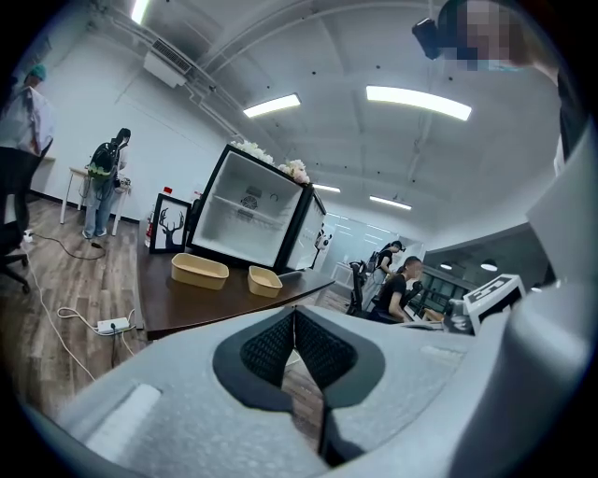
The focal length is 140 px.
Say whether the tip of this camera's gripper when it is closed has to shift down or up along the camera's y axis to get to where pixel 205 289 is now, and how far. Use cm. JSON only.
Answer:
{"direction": "down", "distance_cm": 9.4}

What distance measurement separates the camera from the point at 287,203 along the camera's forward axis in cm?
75.7

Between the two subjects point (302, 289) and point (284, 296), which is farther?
point (302, 289)

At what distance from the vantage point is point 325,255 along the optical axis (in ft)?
15.569

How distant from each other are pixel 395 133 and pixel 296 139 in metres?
2.616

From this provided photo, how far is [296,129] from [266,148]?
1.031 metres

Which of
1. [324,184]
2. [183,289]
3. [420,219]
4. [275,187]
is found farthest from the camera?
[324,184]

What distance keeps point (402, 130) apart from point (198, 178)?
4567 mm

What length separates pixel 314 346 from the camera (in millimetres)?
75

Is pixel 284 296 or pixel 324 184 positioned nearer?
pixel 284 296

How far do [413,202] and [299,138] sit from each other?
405.9 centimetres

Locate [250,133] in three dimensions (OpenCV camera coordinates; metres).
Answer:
(-1.178, -2.691, 3.131)

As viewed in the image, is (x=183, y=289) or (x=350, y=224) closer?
(x=183, y=289)

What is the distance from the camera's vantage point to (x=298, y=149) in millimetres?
4108

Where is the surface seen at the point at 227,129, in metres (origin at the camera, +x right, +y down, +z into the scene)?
(-1.619, -2.547, 2.679)

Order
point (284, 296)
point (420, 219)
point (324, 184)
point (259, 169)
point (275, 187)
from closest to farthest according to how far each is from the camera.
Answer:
point (284, 296) < point (259, 169) < point (275, 187) < point (420, 219) < point (324, 184)

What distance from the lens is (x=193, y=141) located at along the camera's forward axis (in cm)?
236.1

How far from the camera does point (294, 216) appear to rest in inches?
26.67

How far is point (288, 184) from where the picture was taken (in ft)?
2.197

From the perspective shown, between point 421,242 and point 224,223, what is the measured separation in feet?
17.352

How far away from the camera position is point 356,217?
4.650 metres

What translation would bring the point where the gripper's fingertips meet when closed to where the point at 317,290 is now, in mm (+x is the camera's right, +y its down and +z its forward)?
(114, 261, 671)

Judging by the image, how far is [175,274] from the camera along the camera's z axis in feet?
0.993

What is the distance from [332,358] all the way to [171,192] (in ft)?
2.099

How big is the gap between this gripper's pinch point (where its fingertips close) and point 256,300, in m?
0.354

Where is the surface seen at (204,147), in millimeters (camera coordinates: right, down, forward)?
(-2114, -2069, 2598)

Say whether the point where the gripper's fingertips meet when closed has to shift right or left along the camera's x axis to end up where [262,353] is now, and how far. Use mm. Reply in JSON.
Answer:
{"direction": "left", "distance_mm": 27}
